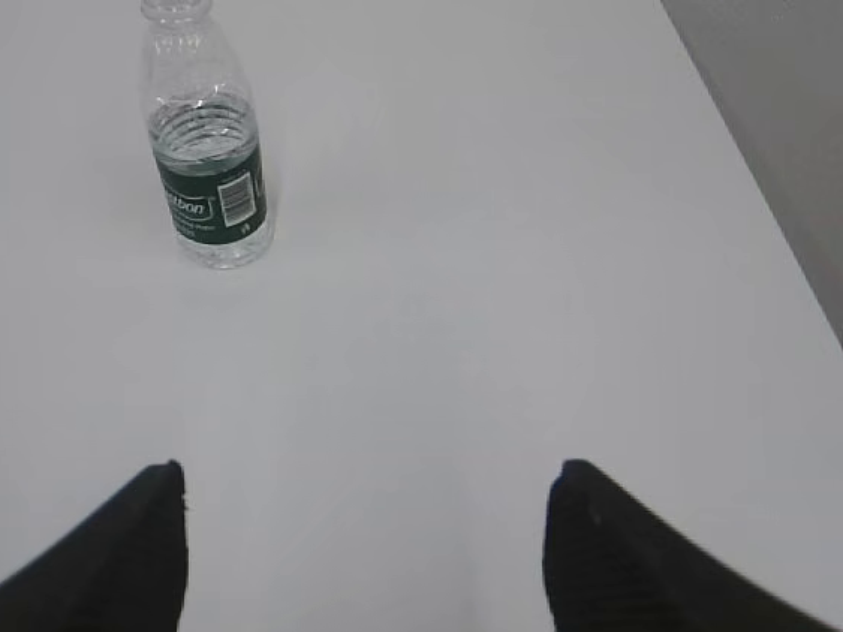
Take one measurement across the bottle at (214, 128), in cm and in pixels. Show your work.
Real size: about 5.6 cm
Opposite edges: (150, 141), (256, 120)
Size in the image = sqrt((256 - 150)^2 + (141 - 120)^2) = 108 px
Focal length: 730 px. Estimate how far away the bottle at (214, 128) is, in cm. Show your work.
Distance from the camera = focal length * real size / size in the image = 730 * 5.6 / 108 = 37.9 cm
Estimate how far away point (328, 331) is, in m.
0.424
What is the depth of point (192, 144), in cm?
38.1
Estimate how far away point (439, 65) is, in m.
0.587
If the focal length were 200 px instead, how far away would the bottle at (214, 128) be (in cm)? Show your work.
Distance from the camera = focal length * real size / size in the image = 200 * 5.6 / 108 = 10.4 cm
